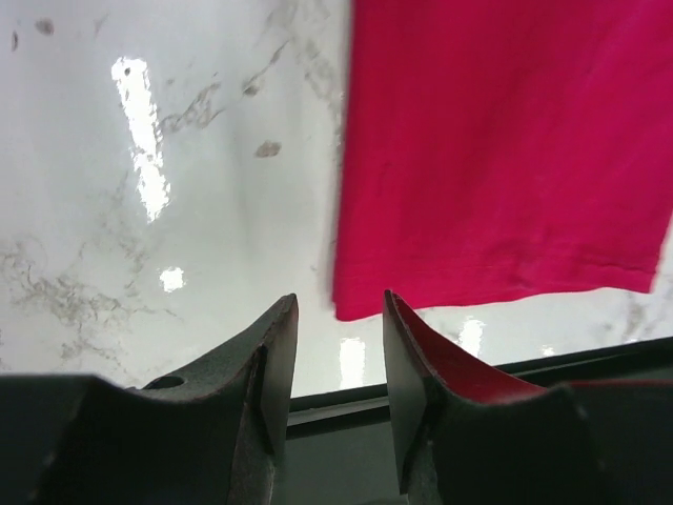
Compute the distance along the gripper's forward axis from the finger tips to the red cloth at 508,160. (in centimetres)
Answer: 8 cm
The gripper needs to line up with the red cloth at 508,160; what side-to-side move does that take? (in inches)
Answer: right 3 in
